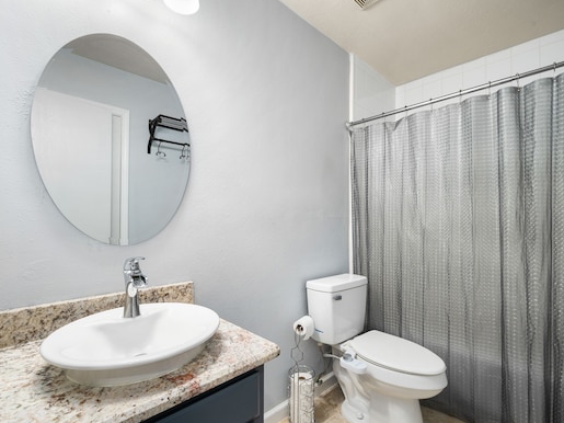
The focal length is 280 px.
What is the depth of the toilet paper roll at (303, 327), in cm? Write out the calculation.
Opposite edges: (305, 315), (305, 340)
Real size ≈ 13.8 cm
Apparent size = 340 − 315 = 25 px
Depth = focal length × real size / apparent size = 280 × 13.8 / 25 = 154.6 cm
